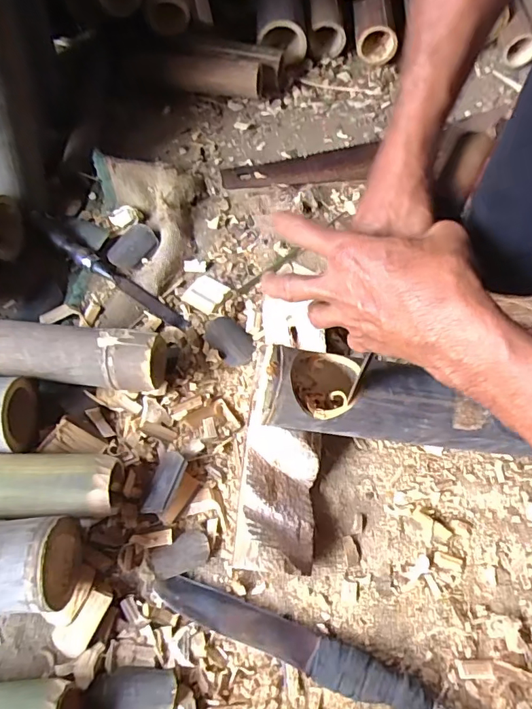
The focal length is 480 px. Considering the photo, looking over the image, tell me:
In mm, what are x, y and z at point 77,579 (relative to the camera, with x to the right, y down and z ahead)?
(-168, 201, 423)

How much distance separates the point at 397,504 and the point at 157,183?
48.4 centimetres

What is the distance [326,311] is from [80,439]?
282 mm

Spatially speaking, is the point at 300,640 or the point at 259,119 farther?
the point at 259,119

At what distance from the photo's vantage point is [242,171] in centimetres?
66.1

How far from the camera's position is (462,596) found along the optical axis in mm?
436

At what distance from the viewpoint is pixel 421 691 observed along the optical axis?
0.386 metres

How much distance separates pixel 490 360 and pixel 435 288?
5.0cm

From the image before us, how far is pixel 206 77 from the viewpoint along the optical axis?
2.284 feet

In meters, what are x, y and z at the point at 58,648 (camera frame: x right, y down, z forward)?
(-0.177, 0.252, 0.405)

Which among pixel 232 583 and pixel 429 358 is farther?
pixel 232 583

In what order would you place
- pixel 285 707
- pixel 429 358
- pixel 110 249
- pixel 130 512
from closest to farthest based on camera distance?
pixel 429 358 < pixel 285 707 < pixel 130 512 < pixel 110 249

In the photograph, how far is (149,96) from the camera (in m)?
0.715

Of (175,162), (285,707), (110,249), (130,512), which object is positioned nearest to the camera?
(285,707)

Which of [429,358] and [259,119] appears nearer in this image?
[429,358]

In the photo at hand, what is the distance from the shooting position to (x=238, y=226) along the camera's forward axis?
0.619 m

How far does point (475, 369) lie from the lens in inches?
10.19

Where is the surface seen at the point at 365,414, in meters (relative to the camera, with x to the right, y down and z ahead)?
(0.086, 0.052, 0.410)

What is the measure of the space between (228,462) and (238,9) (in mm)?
751

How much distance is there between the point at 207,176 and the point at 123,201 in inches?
4.57

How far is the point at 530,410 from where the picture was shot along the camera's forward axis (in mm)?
244

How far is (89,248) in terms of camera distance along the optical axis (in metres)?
0.573

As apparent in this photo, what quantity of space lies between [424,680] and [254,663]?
0.150 m
